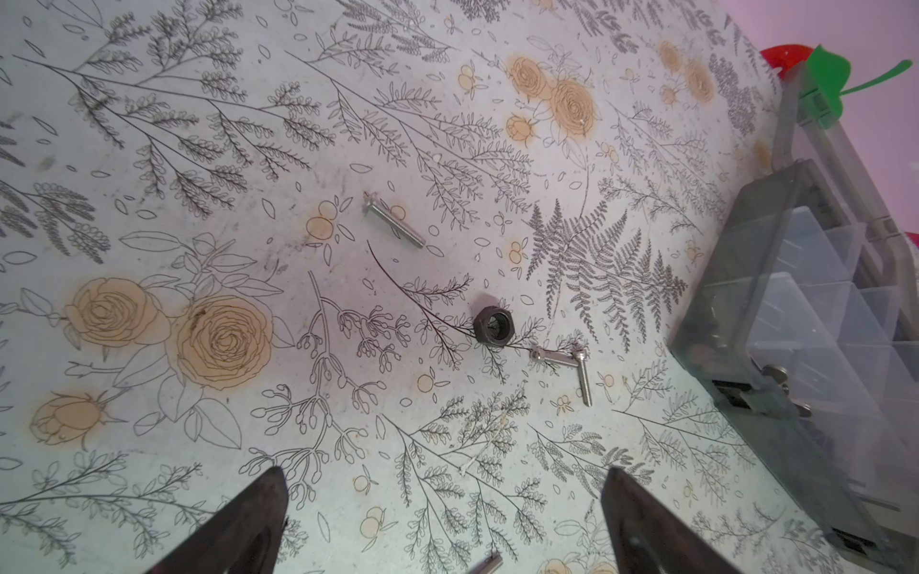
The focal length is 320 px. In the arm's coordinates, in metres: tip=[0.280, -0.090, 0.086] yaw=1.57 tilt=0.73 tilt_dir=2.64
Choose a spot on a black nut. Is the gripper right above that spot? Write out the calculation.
Black nut: at (493, 325)
Spot straight below the gripper: (390, 424)
Gap right in the picture ≈ 0.060 m
Gap up in the picture ≈ 0.049 m
Picture right, in the arm's axes = (cos(yaw), sin(yaw)) = (cos(1.57), sin(1.57)) = (0.001, 1.000)
Picture up, in the arm's axes = (-sin(yaw), cos(yaw)) = (-1.000, 0.001)
Move = gap right × picture right + gap up × picture up = 0.060 × (0.001, 1.000) + 0.049 × (-1.000, 0.001) = (-0.049, 0.060) m
Goal = tip + move = (0.280, -0.090) + (-0.049, 0.060) = (0.231, -0.030) m
Distance to move = √((-0.049)² + 0.060²) = 0.077 m
Lined up (within 0.02 m)? 0.077 ≥ 0.02, so no
